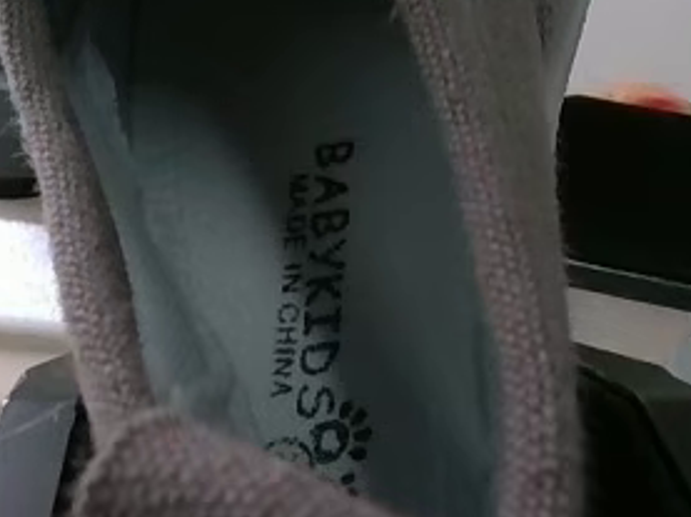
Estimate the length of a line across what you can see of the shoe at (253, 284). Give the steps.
True span ~ 3.8 cm
Opposite edges: (61, 284), (562, 284)
Apparent span = 562 - 61 = 501 px
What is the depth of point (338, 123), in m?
0.110
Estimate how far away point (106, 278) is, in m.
0.077
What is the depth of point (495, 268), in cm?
6.5
